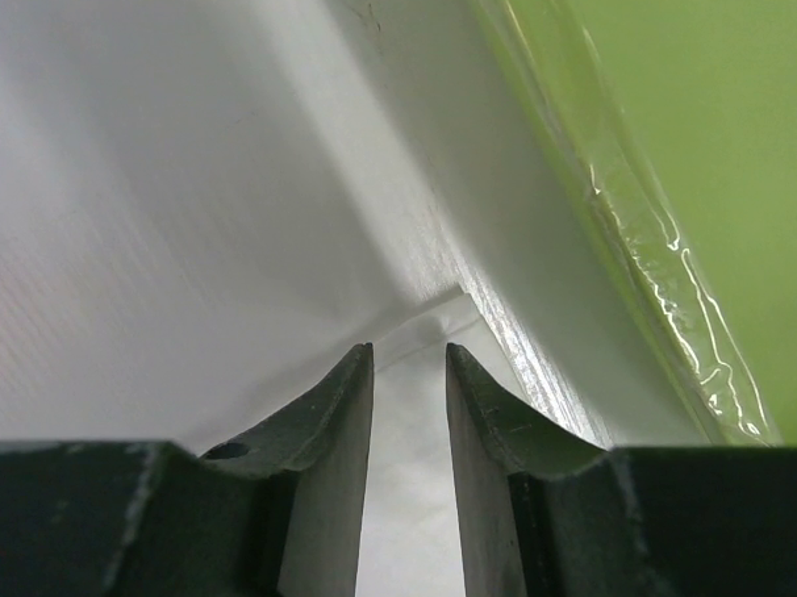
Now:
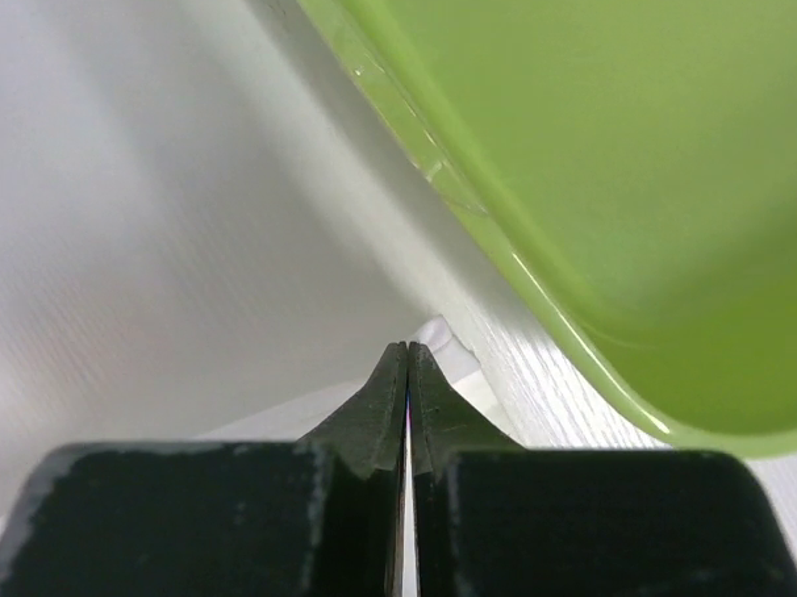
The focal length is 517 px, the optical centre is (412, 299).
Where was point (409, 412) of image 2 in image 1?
on the gripper
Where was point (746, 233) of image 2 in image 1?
out of view
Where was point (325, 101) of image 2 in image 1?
[428, 163]
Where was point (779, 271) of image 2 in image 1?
out of view
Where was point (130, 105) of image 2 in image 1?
[135, 142]
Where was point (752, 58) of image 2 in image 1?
out of view
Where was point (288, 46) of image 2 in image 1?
[383, 77]
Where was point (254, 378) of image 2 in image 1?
hidden
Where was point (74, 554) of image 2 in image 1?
on the gripper
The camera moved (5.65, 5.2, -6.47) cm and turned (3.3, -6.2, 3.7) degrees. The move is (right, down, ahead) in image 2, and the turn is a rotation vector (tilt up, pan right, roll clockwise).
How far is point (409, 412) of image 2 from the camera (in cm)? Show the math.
Same point in image 1: it moves with the camera, so can't triangulate
Depth: about 10.0 cm
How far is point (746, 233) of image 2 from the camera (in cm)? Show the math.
Same point in image 1: out of view, so can't triangulate
Depth: about 22.9 cm
